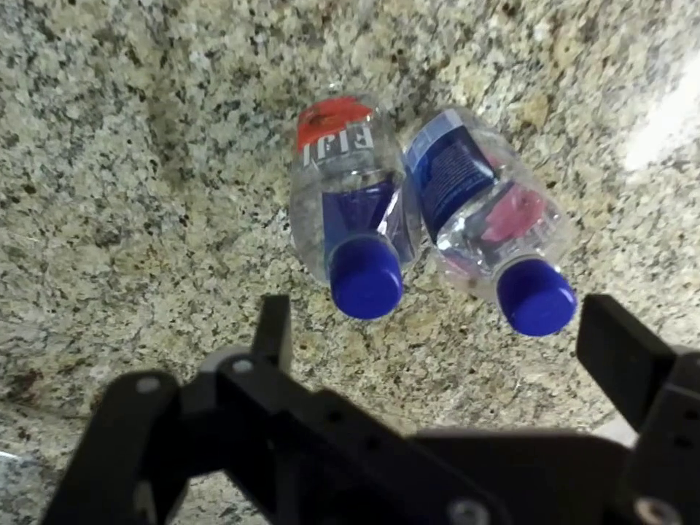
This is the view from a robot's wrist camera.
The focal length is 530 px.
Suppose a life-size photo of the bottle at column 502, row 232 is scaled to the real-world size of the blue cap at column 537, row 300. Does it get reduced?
yes
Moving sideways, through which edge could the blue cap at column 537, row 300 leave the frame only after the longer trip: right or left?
left
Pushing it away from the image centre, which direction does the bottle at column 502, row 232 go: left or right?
right
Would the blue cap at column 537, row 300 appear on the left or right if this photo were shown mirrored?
left
